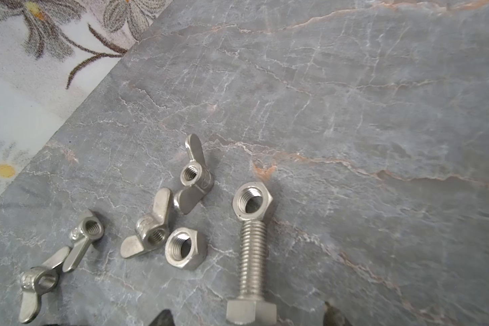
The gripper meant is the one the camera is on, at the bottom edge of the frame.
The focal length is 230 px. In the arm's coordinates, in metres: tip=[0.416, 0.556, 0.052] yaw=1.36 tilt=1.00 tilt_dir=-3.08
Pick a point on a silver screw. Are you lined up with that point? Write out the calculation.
Silver screw: at (252, 257)
Where the gripper would land if it went straight down: (253, 322)
Offset right in the image ≈ -0.002 m
Offset up in the image ≈ 0.029 m
Image right, in the arm's axes = (cos(yaw), sin(yaw)) = (cos(1.36), sin(1.36)) = (0.209, 0.978)
Image up, in the arm's axes = (-sin(yaw), cos(yaw)) = (-0.978, 0.209)
Move = offset right × image right + offset up × image up = -0.002 × (0.209, 0.978) + 0.029 × (-0.978, 0.209) = (-0.029, 0.004) m
New position = tip + move = (0.416, 0.556) + (-0.029, 0.004) = (0.387, 0.560) m
Distance to move = √((-0.029)² + 0.004²) = 0.029 m
Lined up (within 0.02 m)? 0.029 ≥ 0.02, so no
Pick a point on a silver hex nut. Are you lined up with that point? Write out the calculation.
Silver hex nut: at (253, 202)
Where the gripper would land if it went straight down: (253, 322)
Offset right in the image ≈ -0.004 m
Offset up in the image ≈ 0.063 m
Image right, in the arm's axes = (cos(yaw), sin(yaw)) = (cos(1.36), sin(1.36)) = (0.209, 0.978)
Image up, in the arm's axes = (-sin(yaw), cos(yaw)) = (-0.978, 0.209)
Move = offset right × image right + offset up × image up = -0.004 × (0.209, 0.978) + 0.063 × (-0.978, 0.209) = (-0.062, 0.009) m
New position = tip + move = (0.416, 0.556) + (-0.062, 0.009) = (0.354, 0.565) m
Distance to move = √((-0.062)² + 0.009²) = 0.063 m
Lined up (within 0.02 m)? 0.063 ≥ 0.02, so no
